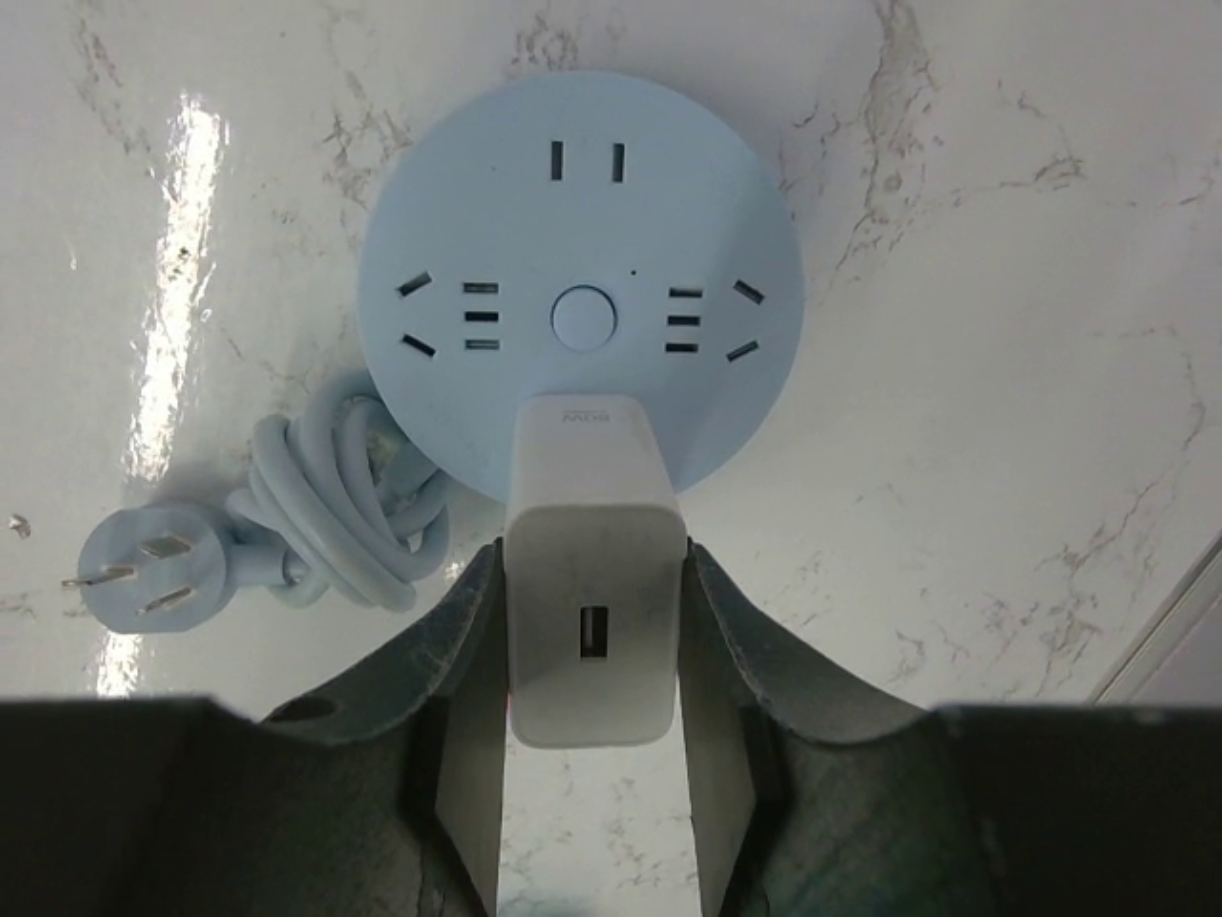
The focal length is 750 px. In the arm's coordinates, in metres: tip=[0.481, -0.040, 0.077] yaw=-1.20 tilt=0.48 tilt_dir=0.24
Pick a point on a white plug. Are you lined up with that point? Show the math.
White plug: at (596, 533)
Where the gripper would land: (597, 564)
Offset right in the image ≈ -0.001 m
Offset up in the image ≈ 0.014 m
Image right, in the arm's axes = (cos(yaw), sin(yaw)) = (cos(-1.20), sin(-1.20)) = (0.362, -0.932)
Image up, in the arm's axes = (-sin(yaw), cos(yaw)) = (0.932, 0.362)
Move = offset right * image right + offset up * image up = -0.001 * (0.362, -0.932) + 0.014 * (0.932, 0.362) = (0.013, 0.006) m
Goal = tip + move = (0.481, -0.040) + (0.013, 0.006) = (0.494, -0.034) m
Distance to move = sqrt(0.013^2 + 0.006^2) = 0.014 m
Lined up (within 0.02 m)? 0.014 < 0.02, so yes
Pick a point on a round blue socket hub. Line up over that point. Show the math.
Round blue socket hub: at (583, 237)
Where the gripper would land: (597, 564)
Offset right in the image ≈ -0.001 m
Offset up in the image ≈ 0.059 m
Image right, in the arm's axes = (cos(yaw), sin(yaw)) = (cos(-1.20), sin(-1.20)) = (0.362, -0.932)
Image up, in the arm's axes = (-sin(yaw), cos(yaw)) = (0.932, 0.362)
Move = offset right * image right + offset up * image up = -0.001 * (0.362, -0.932) + 0.059 * (0.932, 0.362) = (0.055, 0.022) m
Goal = tip + move = (0.481, -0.040) + (0.055, 0.022) = (0.536, -0.018) m
Distance to move = sqrt(0.055^2 + 0.022^2) = 0.059 m
Lined up to begin with (within 0.02 m)? 0.059 >= 0.02, so no
